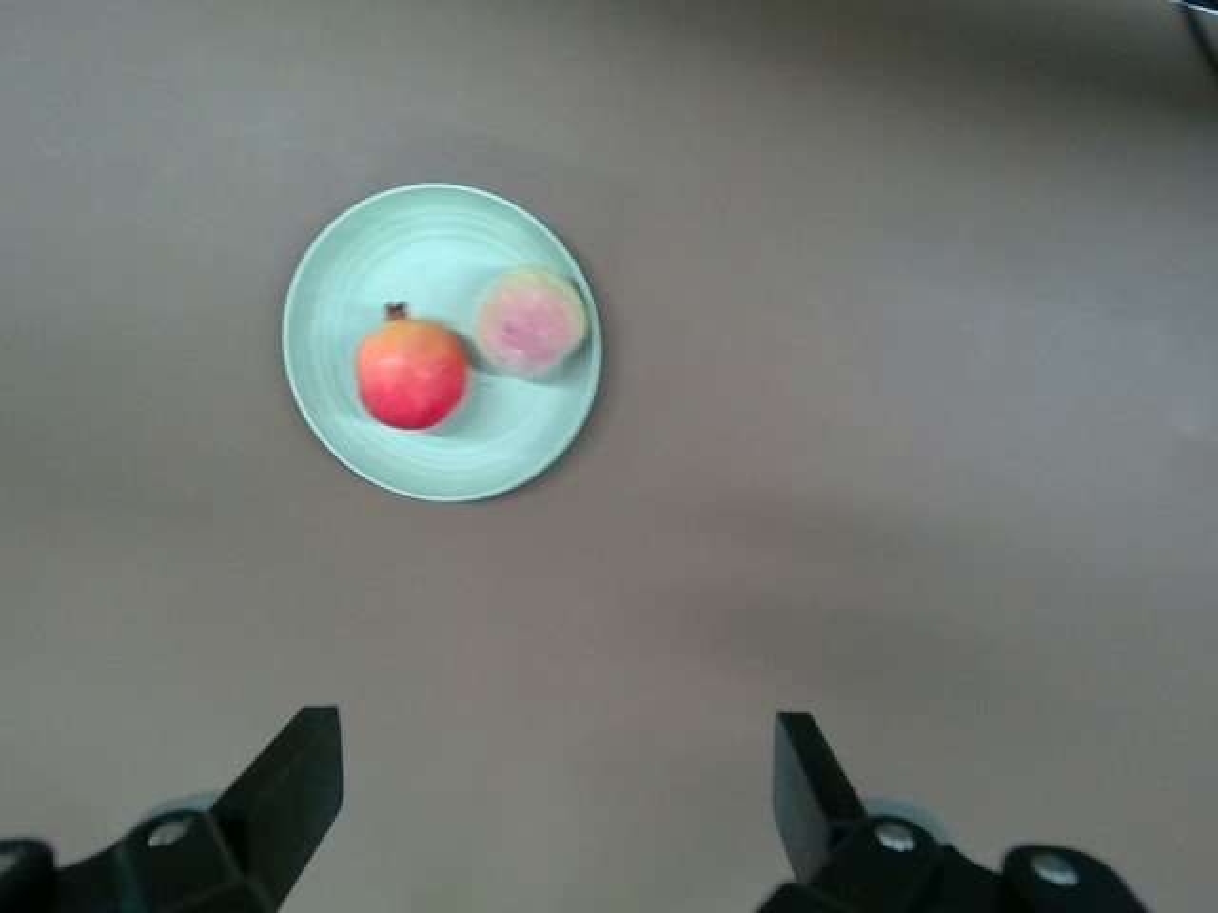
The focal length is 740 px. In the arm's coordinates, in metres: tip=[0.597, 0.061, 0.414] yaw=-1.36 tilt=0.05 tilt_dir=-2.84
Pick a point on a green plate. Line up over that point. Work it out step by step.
Green plate: pixel (425, 246)
Where the gripper would land: (591, 448)
Offset right in the picture ≈ -0.120 m
Offset up in the picture ≈ 0.150 m
Picture right, in the arm's axes = (cos(yaw), sin(yaw)) = (cos(-1.36), sin(-1.36)) = (0.209, -0.978)
Picture up, in the arm's axes = (-sin(yaw), cos(yaw)) = (0.978, 0.209)
Move = offset right × picture right + offset up × picture up = -0.120 × (0.209, -0.978) + 0.150 × (0.978, 0.209) = (0.122, 0.149) m
New position = tip + move = (0.597, 0.061) + (0.122, 0.149) = (0.719, 0.210) m
Distance to move = √(0.122² + 0.149²) = 0.193 m
Lined up before the move (within 0.02 m)? 0.193 ≥ 0.02, so no
